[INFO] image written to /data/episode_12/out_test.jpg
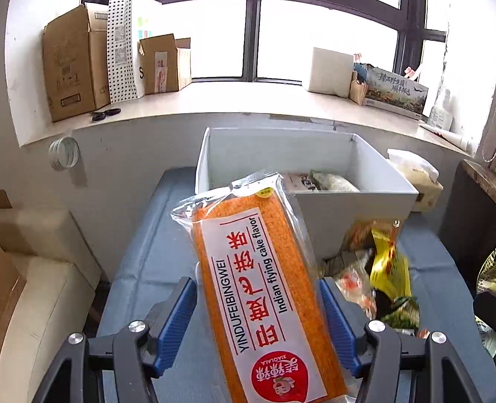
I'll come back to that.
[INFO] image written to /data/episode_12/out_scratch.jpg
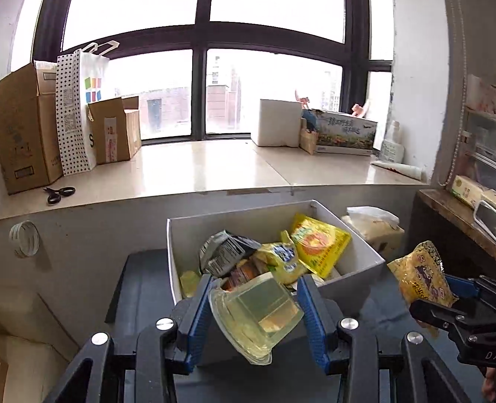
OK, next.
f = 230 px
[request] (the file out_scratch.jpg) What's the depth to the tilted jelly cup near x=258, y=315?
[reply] Looks like 0.099 m.
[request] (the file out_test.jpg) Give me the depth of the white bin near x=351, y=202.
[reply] About 0.242 m from the camera.
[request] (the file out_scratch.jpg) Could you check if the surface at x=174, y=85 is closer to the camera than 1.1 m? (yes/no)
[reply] Yes.
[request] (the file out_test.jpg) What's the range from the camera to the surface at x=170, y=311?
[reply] Roughly 0.086 m.
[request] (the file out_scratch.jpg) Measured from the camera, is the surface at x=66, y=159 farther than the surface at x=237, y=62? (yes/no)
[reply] No.
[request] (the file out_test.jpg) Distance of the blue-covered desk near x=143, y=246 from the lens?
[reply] 0.319 m from the camera.
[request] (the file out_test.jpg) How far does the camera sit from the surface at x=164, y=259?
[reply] Around 0.301 m.
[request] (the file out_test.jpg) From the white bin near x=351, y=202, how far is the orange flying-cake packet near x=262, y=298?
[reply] Around 0.183 m.
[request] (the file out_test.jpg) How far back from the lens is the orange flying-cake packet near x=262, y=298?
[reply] The camera is 0.104 m from the orange flying-cake packet near x=262, y=298.
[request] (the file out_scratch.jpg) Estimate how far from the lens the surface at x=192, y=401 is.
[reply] Maybe 0.198 m.
